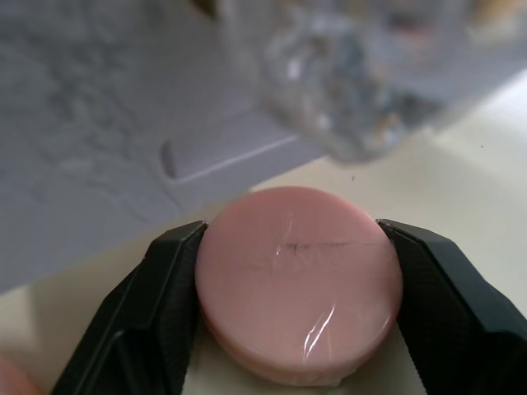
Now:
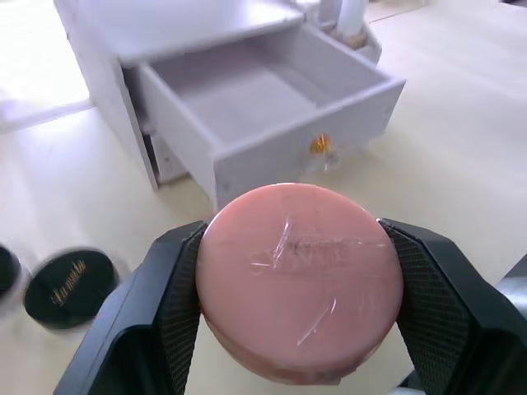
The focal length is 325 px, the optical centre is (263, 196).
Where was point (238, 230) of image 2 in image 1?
moved
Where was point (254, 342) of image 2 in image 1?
moved
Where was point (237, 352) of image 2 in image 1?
on the gripper
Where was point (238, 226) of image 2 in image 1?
moved
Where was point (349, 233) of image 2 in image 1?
moved
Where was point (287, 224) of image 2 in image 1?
moved
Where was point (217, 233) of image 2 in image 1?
moved
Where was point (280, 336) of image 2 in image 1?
moved
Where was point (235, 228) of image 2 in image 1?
moved
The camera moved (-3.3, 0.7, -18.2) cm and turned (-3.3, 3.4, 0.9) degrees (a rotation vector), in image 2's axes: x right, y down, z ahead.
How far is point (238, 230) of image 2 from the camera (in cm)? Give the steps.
Same point in image 1: it moved, so can't triangulate
Depth ~ 8.4 cm
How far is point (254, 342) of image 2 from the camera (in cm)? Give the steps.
Same point in image 1: it moved, so can't triangulate
Depth ~ 6.8 cm
